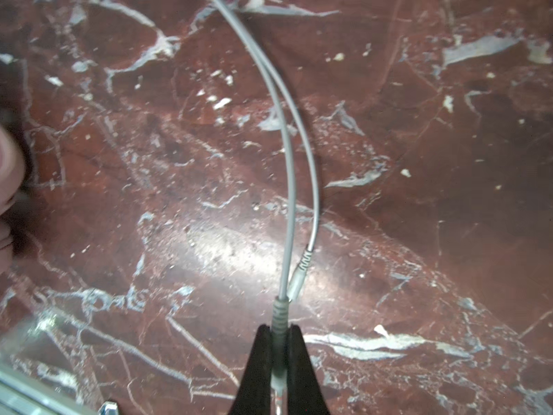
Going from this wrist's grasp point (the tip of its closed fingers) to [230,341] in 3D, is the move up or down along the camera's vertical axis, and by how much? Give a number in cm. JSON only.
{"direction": "down", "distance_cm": 5.4}

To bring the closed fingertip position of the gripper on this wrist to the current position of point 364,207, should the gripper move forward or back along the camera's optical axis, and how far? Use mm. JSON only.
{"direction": "forward", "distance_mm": 53}

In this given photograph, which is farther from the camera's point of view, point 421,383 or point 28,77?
point 28,77

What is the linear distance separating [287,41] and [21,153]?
0.769ft

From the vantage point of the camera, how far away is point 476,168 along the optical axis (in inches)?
5.16

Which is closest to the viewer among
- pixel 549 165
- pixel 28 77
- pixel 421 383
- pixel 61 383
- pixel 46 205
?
pixel 549 165

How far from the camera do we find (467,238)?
139 millimetres

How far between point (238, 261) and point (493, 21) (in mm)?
198

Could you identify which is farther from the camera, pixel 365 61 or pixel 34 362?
pixel 34 362

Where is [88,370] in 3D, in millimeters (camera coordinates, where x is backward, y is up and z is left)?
(-239, -154, 190)

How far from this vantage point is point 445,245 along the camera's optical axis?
142 mm

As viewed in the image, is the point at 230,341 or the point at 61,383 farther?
the point at 61,383

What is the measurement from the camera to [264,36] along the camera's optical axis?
0.466 feet

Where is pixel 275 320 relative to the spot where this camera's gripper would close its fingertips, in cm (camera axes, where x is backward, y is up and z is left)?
(0.1, 0.6, 0.0)

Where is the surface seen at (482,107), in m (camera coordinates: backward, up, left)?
(-0.125, 0.051, -0.111)

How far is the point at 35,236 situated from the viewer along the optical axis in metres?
0.219

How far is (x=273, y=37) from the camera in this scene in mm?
141

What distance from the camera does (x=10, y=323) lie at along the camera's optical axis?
253mm

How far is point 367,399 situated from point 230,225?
0.157 m

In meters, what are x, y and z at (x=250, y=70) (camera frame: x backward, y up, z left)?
(-0.148, 0.082, 0.017)

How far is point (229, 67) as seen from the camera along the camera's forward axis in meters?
0.150

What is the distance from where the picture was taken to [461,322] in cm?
14.9

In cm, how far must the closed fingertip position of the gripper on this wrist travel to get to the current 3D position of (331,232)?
7.9

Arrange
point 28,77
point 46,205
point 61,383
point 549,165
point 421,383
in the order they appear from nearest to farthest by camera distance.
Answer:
point 549,165 → point 421,383 → point 28,77 → point 46,205 → point 61,383

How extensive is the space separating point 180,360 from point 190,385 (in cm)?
2.4

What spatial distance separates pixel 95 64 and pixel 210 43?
0.307 feet

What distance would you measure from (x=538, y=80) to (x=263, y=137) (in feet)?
0.486
